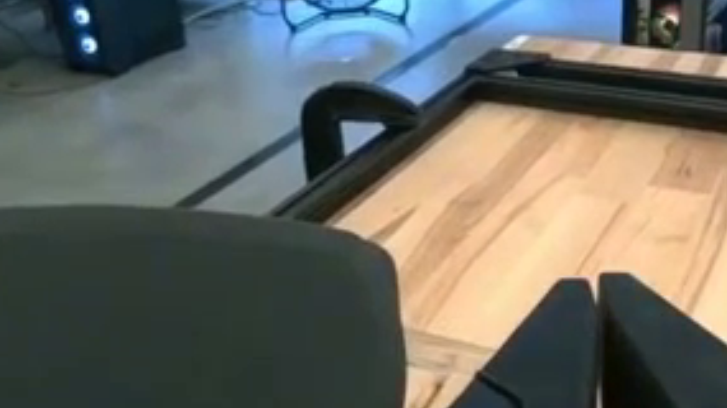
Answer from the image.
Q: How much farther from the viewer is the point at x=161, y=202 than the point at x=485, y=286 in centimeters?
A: 203.5 centimeters
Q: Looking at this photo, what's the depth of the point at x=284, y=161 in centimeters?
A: 267.1 centimeters
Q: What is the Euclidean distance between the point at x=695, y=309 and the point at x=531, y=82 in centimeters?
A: 33.0 centimeters
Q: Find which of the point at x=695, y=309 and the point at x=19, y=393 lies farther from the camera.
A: The point at x=695, y=309
